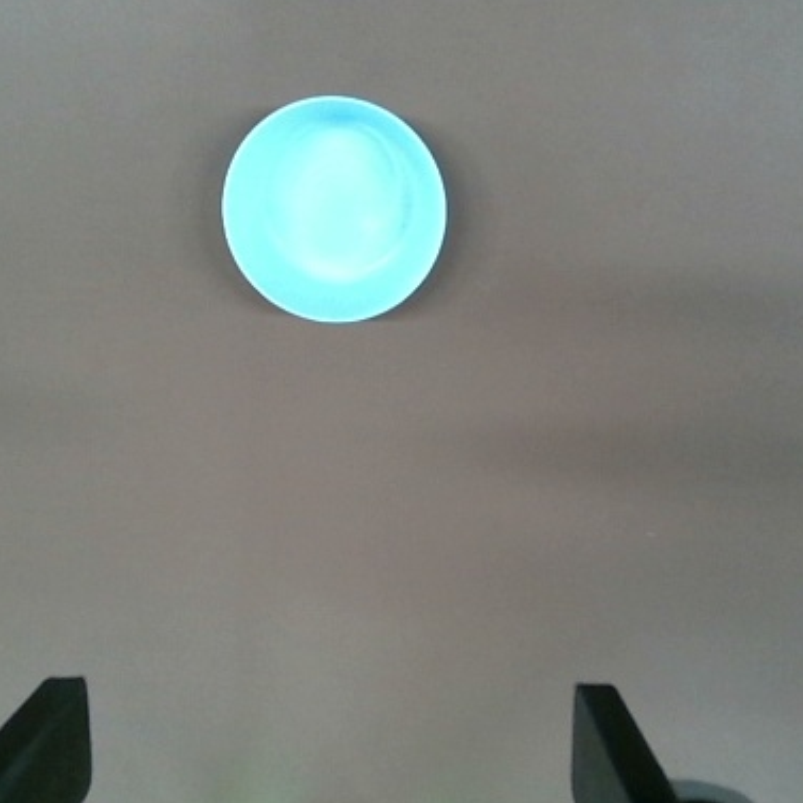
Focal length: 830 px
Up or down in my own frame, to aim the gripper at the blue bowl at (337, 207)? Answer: up
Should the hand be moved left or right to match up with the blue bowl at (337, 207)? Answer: left
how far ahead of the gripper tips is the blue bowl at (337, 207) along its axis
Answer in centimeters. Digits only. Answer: 33.0
